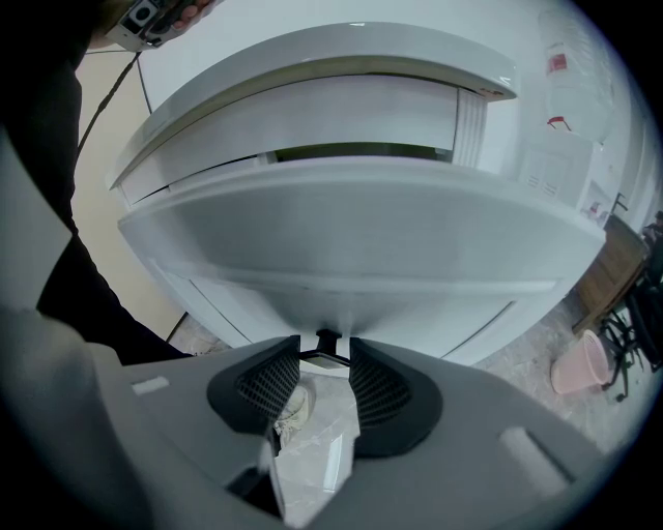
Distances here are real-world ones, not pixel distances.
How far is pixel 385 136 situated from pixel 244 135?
17.9cm

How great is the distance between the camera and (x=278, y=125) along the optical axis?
0.492ft

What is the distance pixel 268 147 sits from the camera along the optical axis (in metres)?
0.170

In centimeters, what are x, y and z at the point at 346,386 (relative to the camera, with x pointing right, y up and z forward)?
(6.3, -44.5, 47.1)

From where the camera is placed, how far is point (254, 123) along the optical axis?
148 millimetres

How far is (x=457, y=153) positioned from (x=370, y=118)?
4.48 inches

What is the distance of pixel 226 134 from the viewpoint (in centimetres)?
15.8

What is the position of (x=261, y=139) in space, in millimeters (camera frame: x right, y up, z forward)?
(-88, 160, 163)

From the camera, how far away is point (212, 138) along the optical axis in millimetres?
163

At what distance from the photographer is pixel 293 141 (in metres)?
0.162

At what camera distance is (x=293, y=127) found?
15.0cm

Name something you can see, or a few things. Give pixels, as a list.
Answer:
- small dark handle (326, 339)

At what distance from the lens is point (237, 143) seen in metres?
0.168

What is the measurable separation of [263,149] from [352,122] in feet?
0.387
